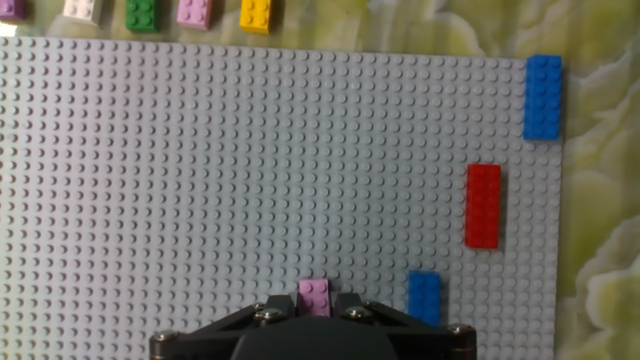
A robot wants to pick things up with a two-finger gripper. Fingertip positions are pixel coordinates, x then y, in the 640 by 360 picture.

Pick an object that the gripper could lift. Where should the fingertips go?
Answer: [[506, 96], [574, 103]]

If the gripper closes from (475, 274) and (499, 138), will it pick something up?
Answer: Yes

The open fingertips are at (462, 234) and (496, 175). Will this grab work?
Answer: No

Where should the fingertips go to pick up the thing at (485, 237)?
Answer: [[445, 202], [513, 206]]

